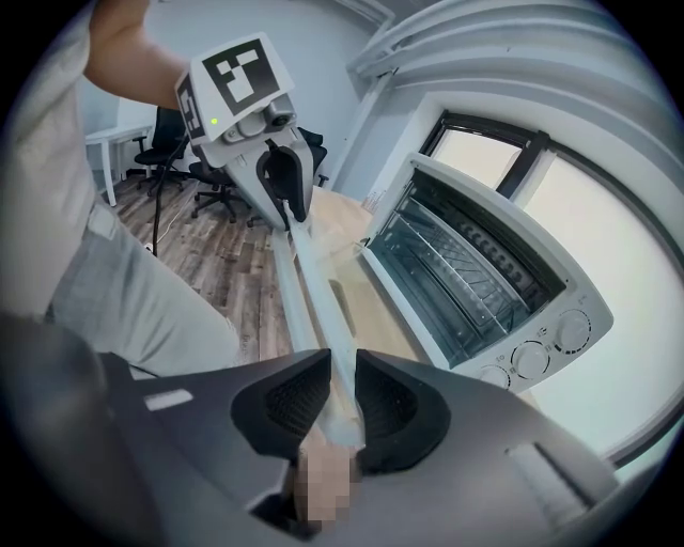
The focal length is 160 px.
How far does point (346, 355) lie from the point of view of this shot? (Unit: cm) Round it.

12 centimeters

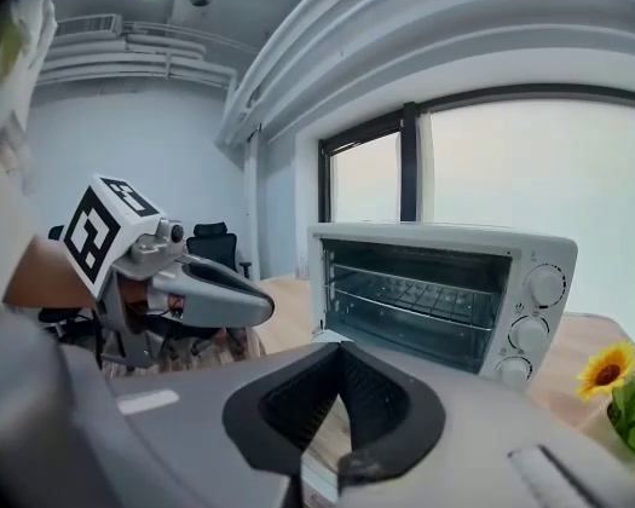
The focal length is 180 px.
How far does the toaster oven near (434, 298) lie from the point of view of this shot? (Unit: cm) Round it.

42 centimeters

